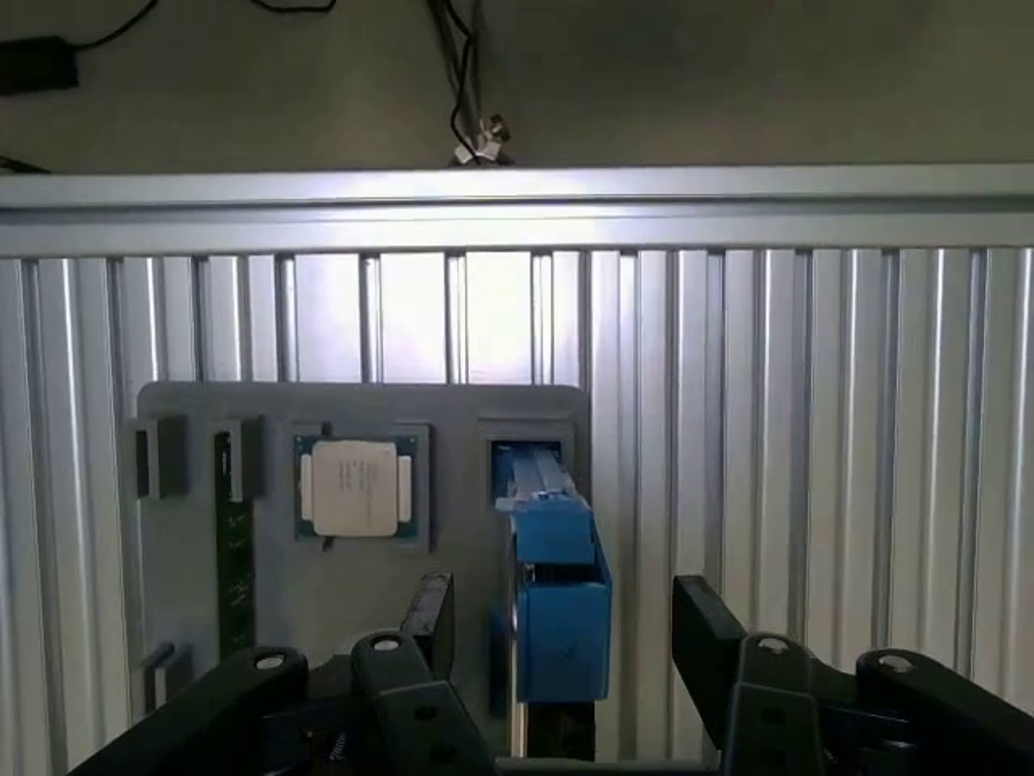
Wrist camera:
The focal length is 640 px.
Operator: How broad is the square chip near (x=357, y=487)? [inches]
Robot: 2.0 in
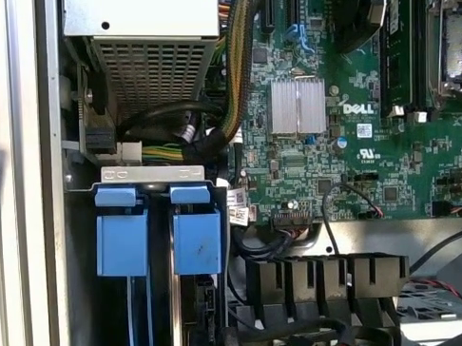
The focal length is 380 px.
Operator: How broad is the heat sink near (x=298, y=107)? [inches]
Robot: 1.7 in
